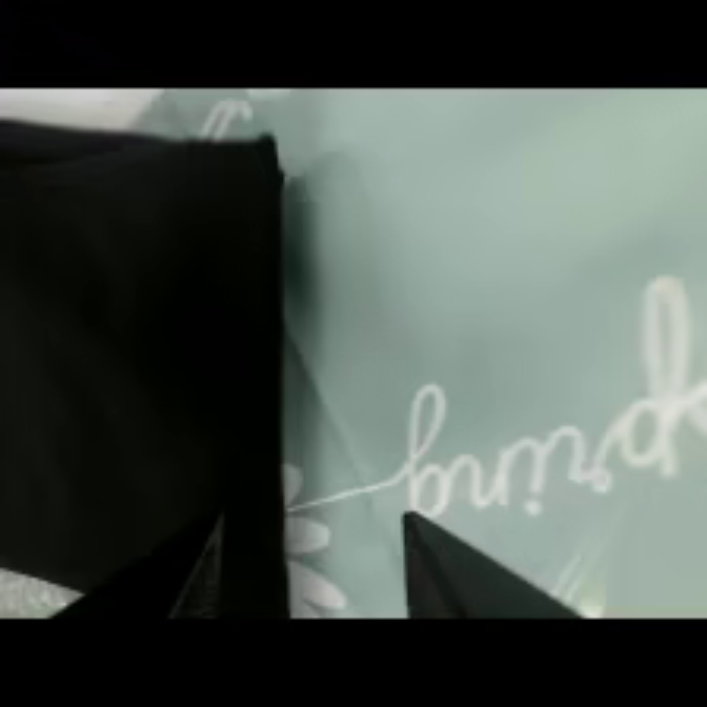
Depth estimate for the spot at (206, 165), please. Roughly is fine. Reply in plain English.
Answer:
Maybe 23 cm.
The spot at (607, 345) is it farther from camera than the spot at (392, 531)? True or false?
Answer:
False
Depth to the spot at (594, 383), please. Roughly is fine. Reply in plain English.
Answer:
Its depth is about 18 cm.
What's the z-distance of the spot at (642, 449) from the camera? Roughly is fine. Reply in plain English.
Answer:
Estimated at 18 cm.
